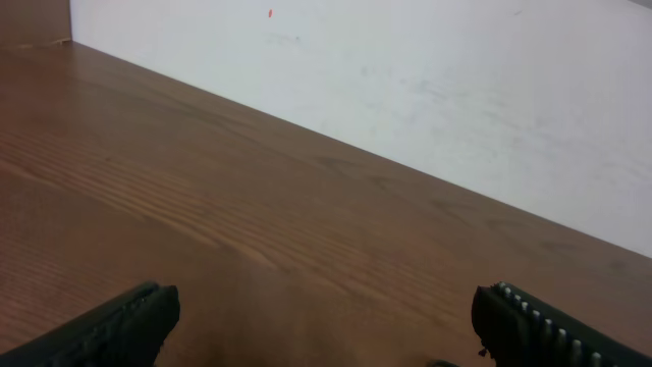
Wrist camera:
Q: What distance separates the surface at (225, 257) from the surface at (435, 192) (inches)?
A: approx. 15.3 in
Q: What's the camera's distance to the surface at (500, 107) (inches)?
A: approx. 21.7 in
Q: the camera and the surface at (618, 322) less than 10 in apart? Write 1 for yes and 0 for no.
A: 0
